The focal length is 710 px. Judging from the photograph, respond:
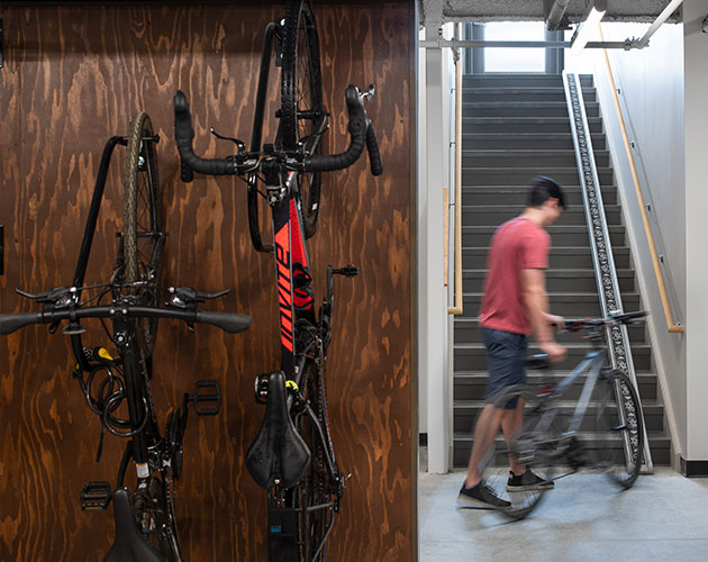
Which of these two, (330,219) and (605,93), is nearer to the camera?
(330,219)

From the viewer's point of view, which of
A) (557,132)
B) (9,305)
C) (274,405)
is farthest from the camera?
(557,132)

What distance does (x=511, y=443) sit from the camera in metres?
3.55

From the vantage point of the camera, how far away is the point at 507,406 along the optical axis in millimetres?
3434

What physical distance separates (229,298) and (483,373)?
2.66 m

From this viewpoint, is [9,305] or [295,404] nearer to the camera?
[295,404]

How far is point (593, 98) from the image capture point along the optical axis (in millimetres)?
7738

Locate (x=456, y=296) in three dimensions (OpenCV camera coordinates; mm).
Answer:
(640, 94, 4430)

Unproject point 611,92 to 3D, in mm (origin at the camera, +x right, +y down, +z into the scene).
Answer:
(2295, -1675, 6336)

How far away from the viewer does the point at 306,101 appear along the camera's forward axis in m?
2.76

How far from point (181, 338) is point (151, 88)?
3.26 feet

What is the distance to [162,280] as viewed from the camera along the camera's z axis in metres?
2.80

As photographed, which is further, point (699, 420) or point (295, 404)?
point (699, 420)

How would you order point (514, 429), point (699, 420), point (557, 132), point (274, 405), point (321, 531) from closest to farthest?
point (274, 405) → point (321, 531) → point (514, 429) → point (699, 420) → point (557, 132)

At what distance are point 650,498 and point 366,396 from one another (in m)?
2.00

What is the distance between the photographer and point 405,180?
2789 mm

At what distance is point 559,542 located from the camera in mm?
3197

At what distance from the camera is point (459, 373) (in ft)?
16.4

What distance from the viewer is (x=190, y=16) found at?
9.18 ft

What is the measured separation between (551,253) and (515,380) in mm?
2679

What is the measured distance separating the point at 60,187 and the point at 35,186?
0.31 ft

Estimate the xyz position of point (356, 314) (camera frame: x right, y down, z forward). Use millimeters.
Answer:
(11, 131, 2816)

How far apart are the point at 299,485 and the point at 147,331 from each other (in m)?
0.85
